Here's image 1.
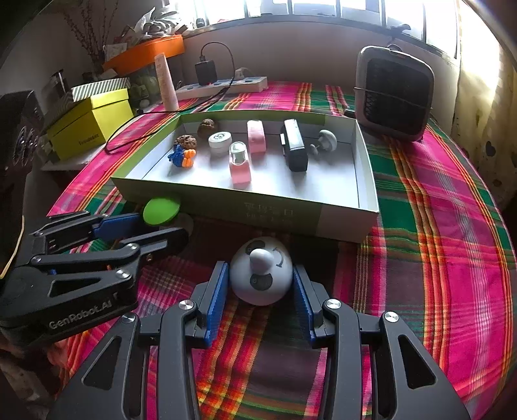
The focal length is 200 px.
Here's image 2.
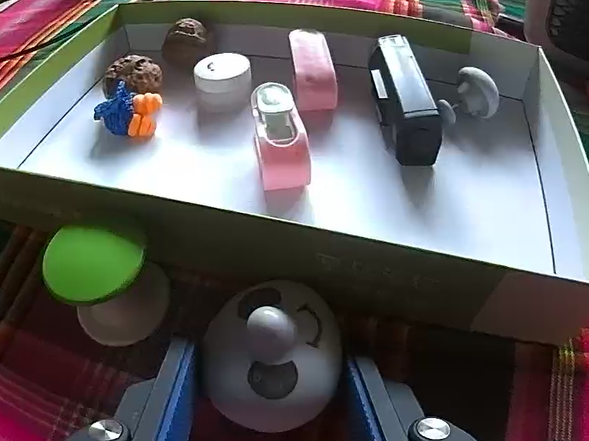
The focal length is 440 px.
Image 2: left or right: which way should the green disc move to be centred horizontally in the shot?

right

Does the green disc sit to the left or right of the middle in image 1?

left

